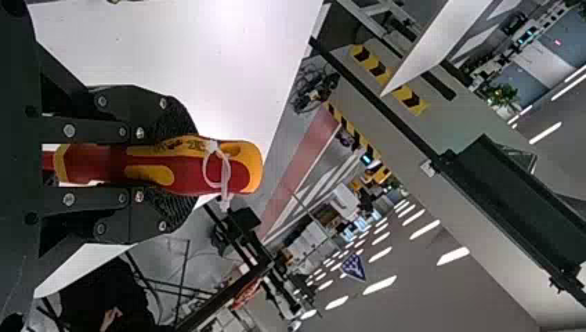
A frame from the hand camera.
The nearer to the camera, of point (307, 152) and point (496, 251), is point (496, 251).
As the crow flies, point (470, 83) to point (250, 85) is 251 cm.
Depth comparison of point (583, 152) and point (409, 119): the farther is point (583, 152).
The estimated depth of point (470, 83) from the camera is 245 cm.
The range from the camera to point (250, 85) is 54 cm.
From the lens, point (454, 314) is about 342 cm away.
